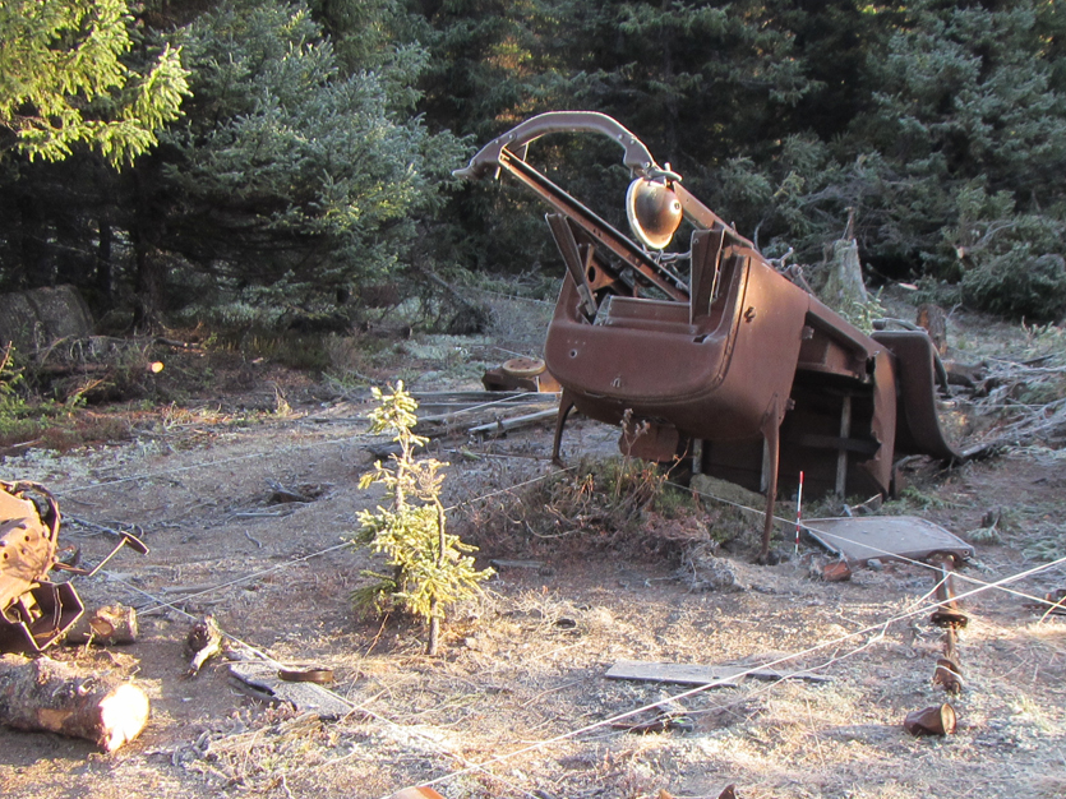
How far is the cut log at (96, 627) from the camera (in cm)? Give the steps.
Edges: (66, 631), (138, 631)
Real size ≈ 31.2 cm
Apparent size = 138 − 66 = 72 px
Focal length ≈ 1080 px
Distance from the camera = focal length × real size / apparent size = 1080 × 31.2 / 72 = 468.0 cm
